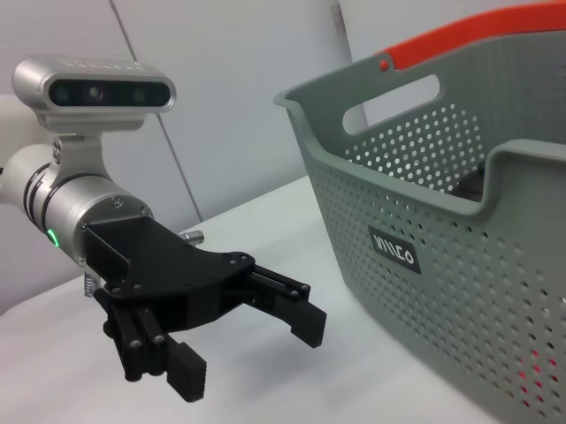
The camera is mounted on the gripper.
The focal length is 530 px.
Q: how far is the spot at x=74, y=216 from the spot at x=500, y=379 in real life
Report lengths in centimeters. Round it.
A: Roughly 28 cm.
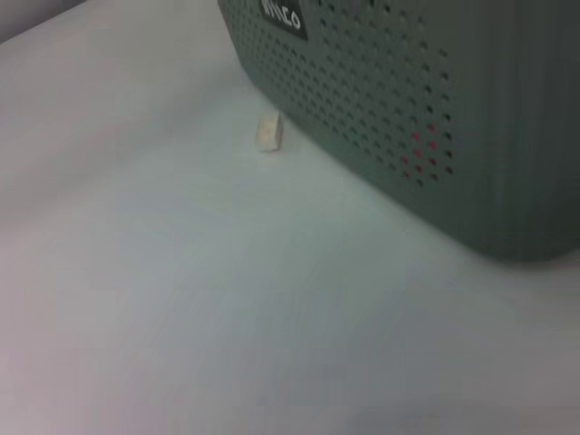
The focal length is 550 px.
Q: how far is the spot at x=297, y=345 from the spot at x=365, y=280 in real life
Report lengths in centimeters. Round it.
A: Roughly 5 cm.
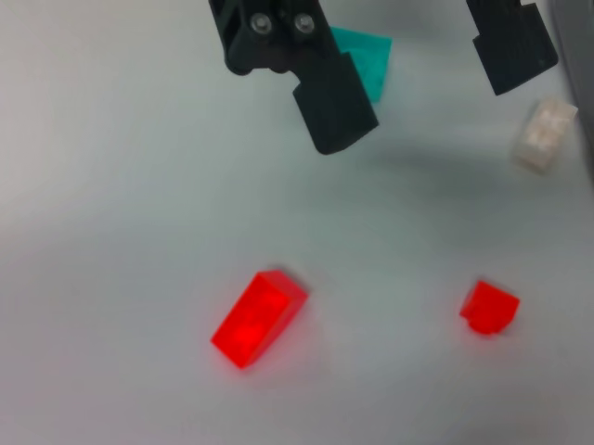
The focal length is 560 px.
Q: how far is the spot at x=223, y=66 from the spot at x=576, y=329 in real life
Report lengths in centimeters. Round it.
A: Roughly 19 cm.
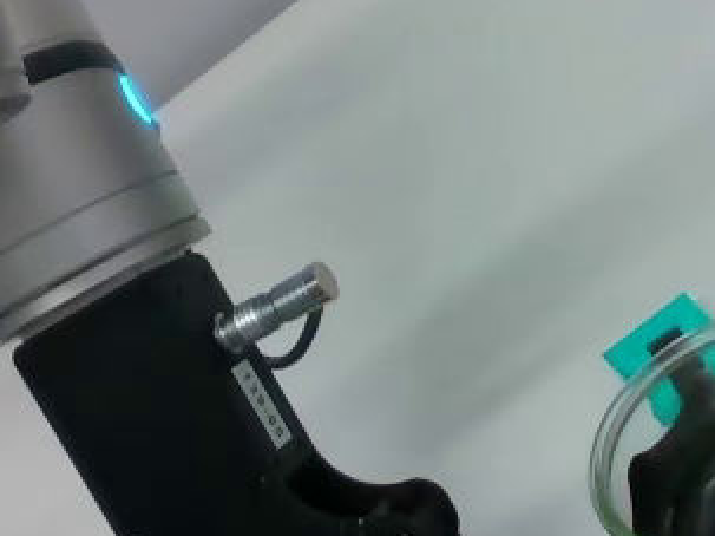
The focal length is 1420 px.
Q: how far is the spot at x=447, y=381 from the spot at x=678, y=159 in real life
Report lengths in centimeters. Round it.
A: Roughly 11 cm.
